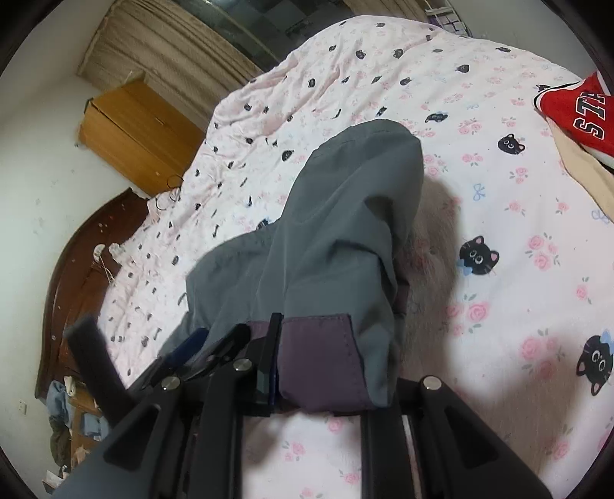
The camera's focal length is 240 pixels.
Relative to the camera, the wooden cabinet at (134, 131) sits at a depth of 126.8 cm.
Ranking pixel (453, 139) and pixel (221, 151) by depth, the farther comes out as pixel (221, 151).
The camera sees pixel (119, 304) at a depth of 87.7 cm.
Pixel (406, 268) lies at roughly 16.6 cm from the camera.
